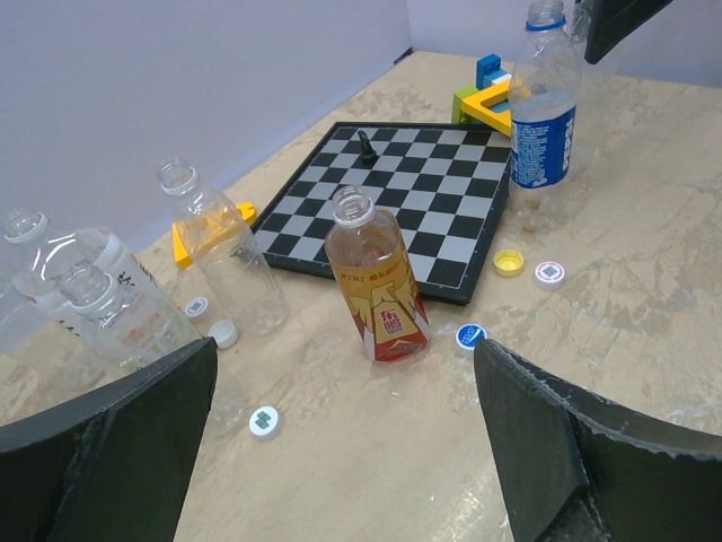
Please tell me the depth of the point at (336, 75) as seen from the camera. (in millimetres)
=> ~835 mm
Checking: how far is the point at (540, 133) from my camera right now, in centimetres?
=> ~41.0 cm
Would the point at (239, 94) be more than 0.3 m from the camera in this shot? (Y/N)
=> Y
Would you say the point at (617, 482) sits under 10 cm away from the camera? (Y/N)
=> Y
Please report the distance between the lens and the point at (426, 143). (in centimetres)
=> ~63.3 cm
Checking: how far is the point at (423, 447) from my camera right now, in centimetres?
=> ~37.0 cm
